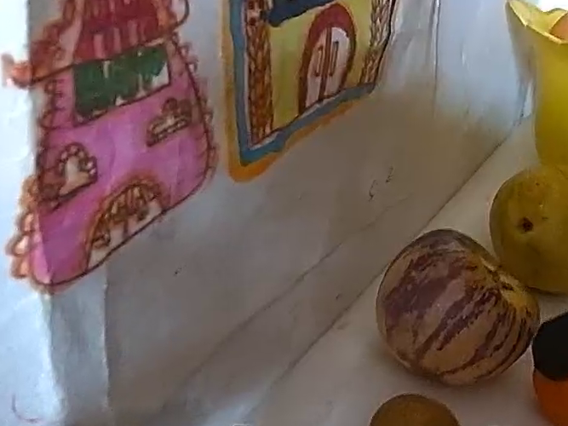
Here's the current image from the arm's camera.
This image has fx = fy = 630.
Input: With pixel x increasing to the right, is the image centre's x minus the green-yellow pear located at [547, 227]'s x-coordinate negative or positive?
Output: negative
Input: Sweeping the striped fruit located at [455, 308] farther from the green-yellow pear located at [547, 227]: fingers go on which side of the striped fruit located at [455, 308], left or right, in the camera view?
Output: right
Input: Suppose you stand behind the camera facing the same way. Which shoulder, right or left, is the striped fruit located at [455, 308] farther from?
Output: left
